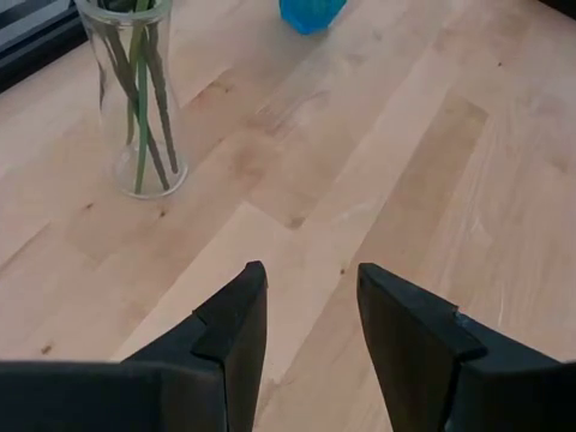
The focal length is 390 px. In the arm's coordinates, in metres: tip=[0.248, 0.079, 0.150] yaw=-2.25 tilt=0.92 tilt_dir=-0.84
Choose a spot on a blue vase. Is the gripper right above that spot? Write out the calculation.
Blue vase: pixel (312, 22)
Where the gripper would land: (239, 381)
Offset right in the image ≈ 0.052 m
Offset up in the image ≈ 0.345 m
Image right, in the arm's axes = (cos(yaw), sin(yaw)) = (cos(-2.25), sin(-2.25)) = (-0.628, -0.778)
Image up, in the arm's axes = (-sin(yaw), cos(yaw)) = (0.778, -0.628)
Move = offset right × image right + offset up × image up = 0.052 × (-0.628, -0.778) + 0.345 × (0.778, -0.628) = (0.236, -0.257) m
New position = tip + move = (0.248, 0.079) + (0.236, -0.257) = (0.484, -0.178) m
Length of the move = √(0.236² + (-0.257)²) = 0.349 m
Lined up (within 0.02 m)? 0.349 ≥ 0.02, so no
